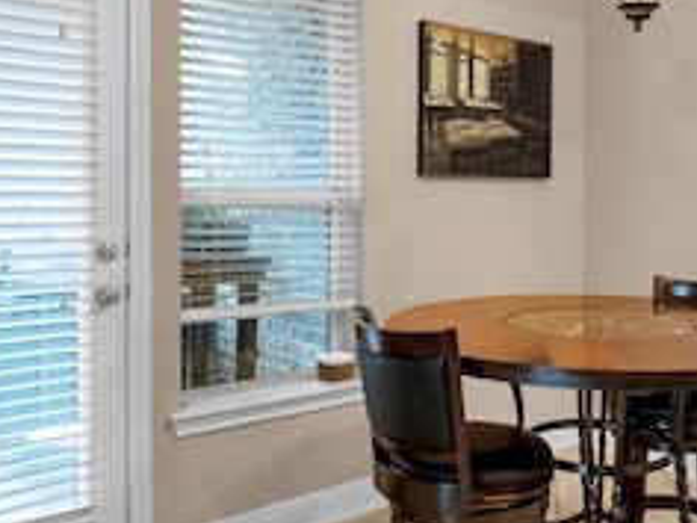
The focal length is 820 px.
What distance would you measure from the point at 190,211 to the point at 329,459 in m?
1.09

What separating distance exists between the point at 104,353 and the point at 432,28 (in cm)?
179

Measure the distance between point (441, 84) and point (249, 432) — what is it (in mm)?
1579

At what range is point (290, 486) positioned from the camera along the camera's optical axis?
3.08 m

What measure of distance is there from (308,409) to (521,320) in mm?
1062

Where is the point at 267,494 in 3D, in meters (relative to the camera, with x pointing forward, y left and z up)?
(3.01, 0.27, -0.83)

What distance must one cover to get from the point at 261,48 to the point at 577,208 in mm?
1827

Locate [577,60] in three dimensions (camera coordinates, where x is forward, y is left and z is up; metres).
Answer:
(3.92, -1.14, 0.99)

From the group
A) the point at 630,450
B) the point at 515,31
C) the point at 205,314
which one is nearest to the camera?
the point at 630,450

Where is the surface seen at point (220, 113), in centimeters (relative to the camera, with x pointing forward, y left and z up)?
(287, 42, 51)

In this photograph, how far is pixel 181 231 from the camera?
2795 millimetres

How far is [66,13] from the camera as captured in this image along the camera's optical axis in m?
2.54

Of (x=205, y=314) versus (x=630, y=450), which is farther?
(x=205, y=314)

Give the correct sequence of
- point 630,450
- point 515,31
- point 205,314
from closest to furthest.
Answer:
point 630,450
point 205,314
point 515,31

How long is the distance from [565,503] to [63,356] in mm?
2040

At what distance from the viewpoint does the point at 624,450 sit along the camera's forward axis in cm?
211

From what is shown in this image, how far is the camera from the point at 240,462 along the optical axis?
295 centimetres

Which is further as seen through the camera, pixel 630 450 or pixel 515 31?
pixel 515 31

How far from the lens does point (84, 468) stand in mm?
2632

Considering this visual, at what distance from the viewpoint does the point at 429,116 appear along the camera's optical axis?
11.0ft

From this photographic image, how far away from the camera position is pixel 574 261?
13.0 feet

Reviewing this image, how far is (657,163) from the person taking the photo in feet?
11.9

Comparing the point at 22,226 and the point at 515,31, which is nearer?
the point at 22,226
